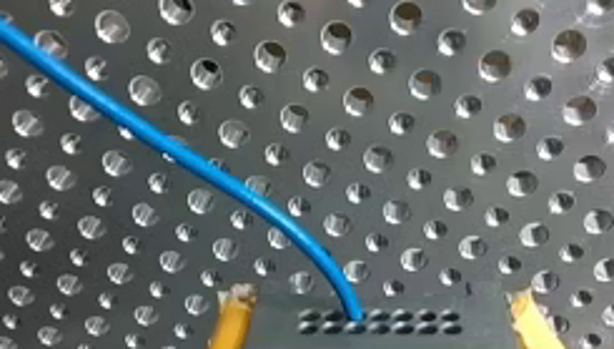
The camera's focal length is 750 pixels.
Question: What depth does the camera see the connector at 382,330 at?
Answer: 11.2 centimeters.

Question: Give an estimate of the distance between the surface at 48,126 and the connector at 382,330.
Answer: 16.1 centimeters.

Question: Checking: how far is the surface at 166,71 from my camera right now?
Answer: 22.5 centimeters.

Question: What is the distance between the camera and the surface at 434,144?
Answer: 22.8 centimeters.

